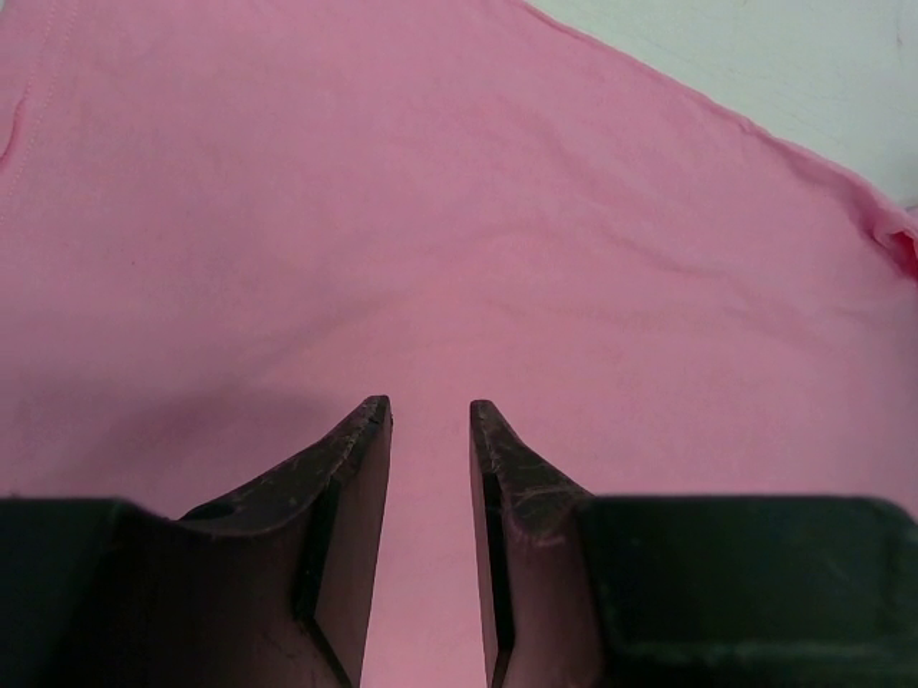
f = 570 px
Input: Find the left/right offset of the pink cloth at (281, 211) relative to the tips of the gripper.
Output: 6.1 cm left, more or less.
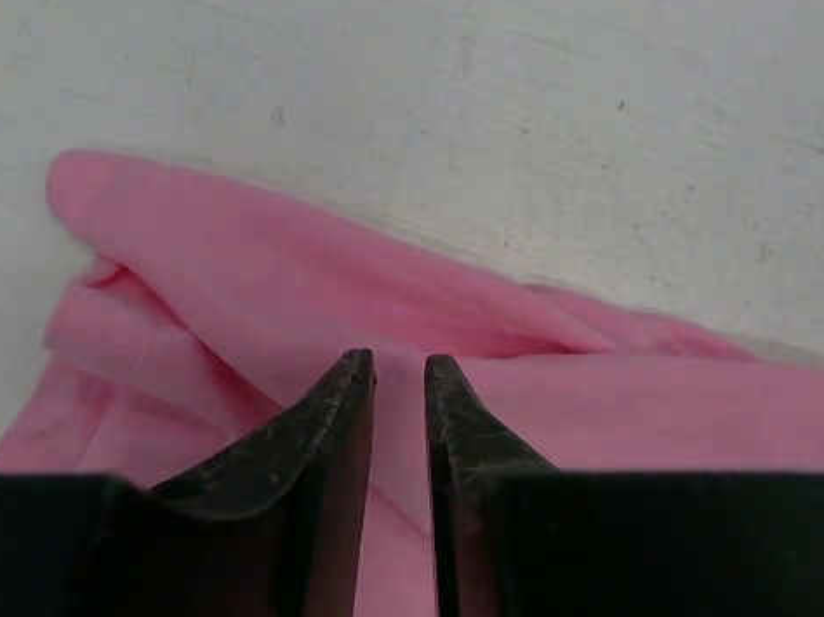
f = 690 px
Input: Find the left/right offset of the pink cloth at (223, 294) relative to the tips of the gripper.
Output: 5.3 cm left, more or less.
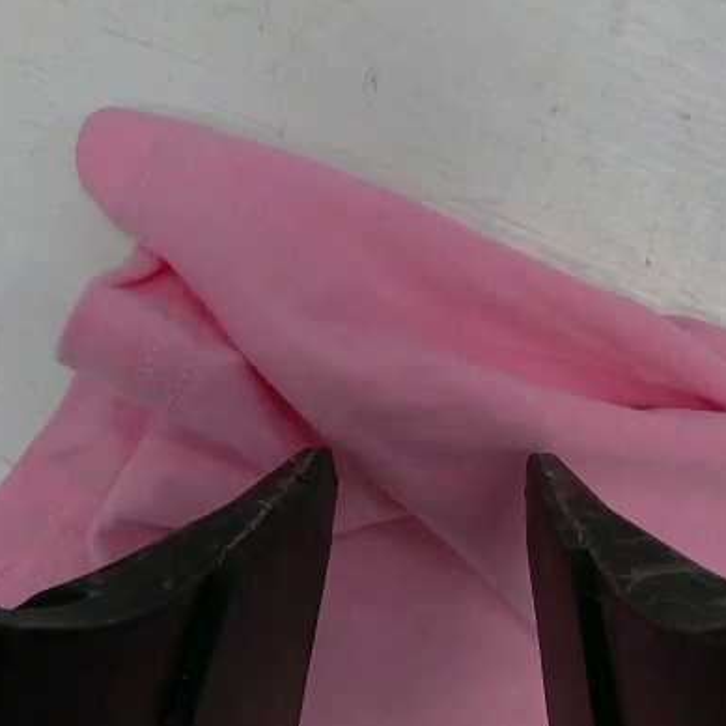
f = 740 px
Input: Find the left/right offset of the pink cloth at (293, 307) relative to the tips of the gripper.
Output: 3.1 cm left, more or less.
